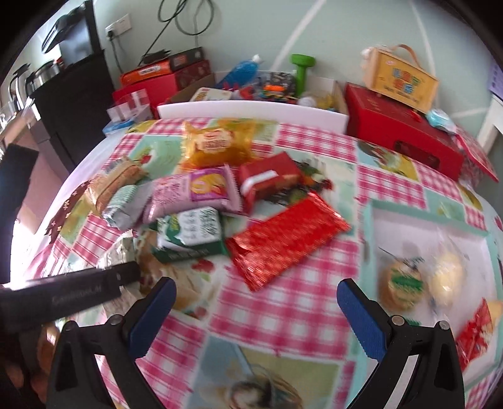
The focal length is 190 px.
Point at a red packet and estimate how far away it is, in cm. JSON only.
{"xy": [276, 243], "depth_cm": 18.3}
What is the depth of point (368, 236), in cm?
16.6
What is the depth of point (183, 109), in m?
0.346
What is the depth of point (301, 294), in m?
0.164
